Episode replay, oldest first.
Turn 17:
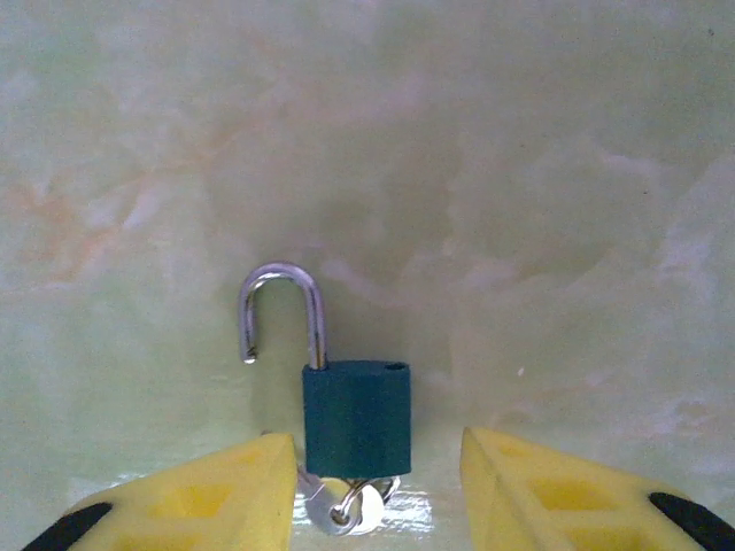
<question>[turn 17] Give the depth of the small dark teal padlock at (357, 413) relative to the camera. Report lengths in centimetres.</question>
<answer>9.9</answer>
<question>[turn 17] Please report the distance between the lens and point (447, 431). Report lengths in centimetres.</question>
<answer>11.0</answer>
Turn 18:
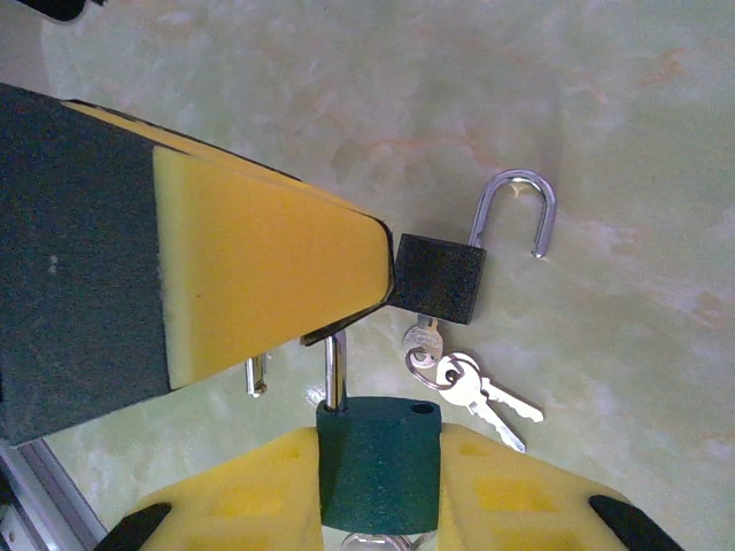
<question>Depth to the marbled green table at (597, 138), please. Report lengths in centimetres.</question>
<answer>15.1</answer>
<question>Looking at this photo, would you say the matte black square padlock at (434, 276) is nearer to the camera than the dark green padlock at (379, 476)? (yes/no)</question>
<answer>no</answer>
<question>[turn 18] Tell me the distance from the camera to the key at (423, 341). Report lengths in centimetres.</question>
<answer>16.9</answer>
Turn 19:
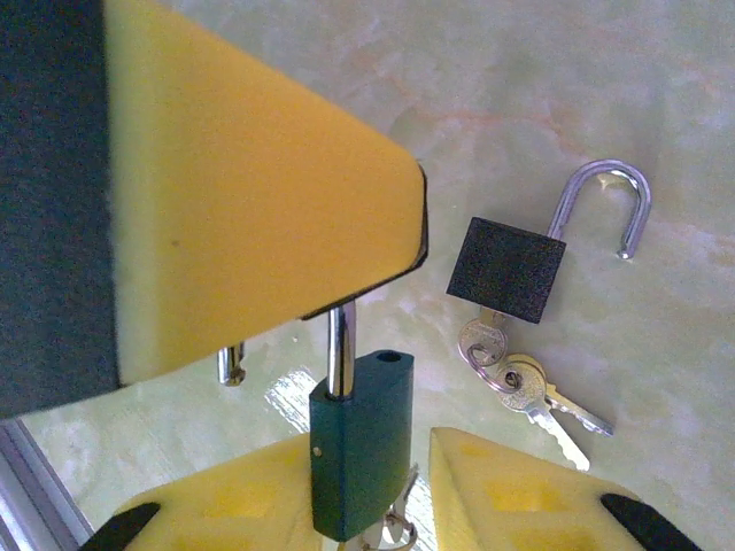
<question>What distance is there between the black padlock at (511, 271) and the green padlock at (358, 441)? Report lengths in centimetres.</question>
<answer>9.1</answer>
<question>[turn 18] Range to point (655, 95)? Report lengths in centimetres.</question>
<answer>14.5</answer>
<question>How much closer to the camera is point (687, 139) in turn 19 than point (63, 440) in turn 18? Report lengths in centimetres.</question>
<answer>13.3</answer>
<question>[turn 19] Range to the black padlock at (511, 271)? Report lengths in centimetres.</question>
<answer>14.4</answer>
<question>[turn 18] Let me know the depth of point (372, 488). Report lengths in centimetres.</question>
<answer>8.4</answer>
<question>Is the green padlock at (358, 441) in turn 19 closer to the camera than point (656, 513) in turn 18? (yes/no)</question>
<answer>yes</answer>
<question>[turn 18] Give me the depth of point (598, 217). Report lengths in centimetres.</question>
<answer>15.0</answer>
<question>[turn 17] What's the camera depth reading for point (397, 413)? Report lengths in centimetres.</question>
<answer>10.1</answer>
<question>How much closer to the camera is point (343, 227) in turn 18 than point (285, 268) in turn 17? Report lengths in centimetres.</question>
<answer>3.0</answer>
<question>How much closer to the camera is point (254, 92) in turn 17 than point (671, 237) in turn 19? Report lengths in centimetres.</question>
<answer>3.7</answer>
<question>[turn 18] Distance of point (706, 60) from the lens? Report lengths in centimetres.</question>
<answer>13.9</answer>
